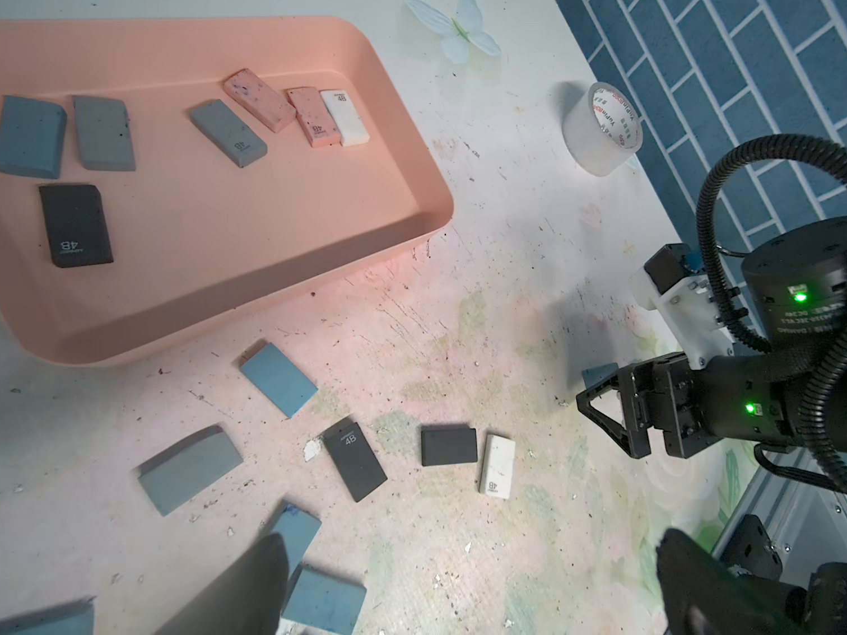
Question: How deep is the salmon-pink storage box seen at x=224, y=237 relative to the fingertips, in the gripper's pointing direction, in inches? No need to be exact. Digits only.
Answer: 8

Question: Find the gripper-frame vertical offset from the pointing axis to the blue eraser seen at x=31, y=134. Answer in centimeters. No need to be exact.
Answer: up 8

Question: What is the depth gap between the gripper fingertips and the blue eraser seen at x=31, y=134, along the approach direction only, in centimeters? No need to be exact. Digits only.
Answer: 19

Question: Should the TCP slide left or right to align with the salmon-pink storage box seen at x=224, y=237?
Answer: left

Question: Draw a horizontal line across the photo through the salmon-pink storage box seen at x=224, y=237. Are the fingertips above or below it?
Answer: below

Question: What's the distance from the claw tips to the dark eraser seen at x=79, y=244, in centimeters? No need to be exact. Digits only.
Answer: 28

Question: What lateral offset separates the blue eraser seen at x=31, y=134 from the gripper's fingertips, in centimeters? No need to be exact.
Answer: left 26

